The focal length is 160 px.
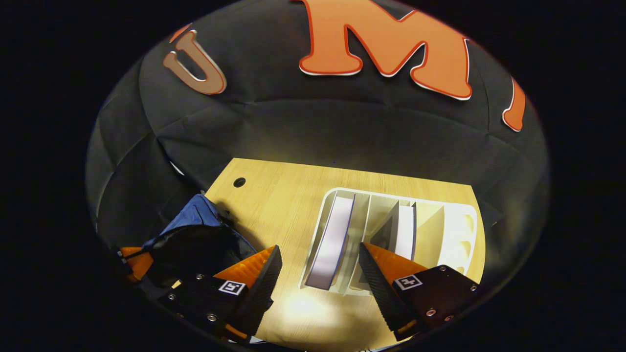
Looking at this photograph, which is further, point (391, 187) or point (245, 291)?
point (391, 187)

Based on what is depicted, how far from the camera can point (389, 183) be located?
0.500 metres

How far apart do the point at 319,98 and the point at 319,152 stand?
0.743 feet

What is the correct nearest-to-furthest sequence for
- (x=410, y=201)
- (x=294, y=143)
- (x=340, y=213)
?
(x=340, y=213), (x=410, y=201), (x=294, y=143)

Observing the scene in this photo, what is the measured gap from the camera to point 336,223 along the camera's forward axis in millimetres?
199

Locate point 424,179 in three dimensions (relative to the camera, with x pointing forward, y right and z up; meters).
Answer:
(0.491, 0.421, 0.003)

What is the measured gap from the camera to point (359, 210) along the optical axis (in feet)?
1.084

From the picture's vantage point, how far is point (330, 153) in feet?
1.639

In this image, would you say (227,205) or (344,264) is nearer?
(344,264)

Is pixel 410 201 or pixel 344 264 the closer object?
pixel 410 201

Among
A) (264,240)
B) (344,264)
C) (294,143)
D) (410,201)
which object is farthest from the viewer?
(294,143)

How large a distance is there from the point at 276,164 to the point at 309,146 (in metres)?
0.188

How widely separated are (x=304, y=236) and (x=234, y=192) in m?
0.325

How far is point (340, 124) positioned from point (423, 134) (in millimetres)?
222

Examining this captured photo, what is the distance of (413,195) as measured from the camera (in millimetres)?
454

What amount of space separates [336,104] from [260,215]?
416 mm

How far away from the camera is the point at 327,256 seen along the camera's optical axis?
0.169m

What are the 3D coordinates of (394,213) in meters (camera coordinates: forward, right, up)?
(0.225, 0.130, -0.061)

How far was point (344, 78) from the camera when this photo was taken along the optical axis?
0.802 ft

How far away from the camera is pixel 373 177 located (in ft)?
1.719

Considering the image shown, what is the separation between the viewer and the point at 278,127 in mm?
426

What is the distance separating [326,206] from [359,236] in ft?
0.539

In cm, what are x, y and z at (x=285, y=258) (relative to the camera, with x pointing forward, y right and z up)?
(37.2, -7.5, -24.0)
